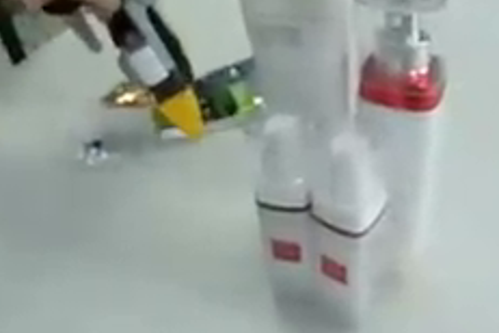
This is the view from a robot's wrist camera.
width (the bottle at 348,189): 3 centimetres
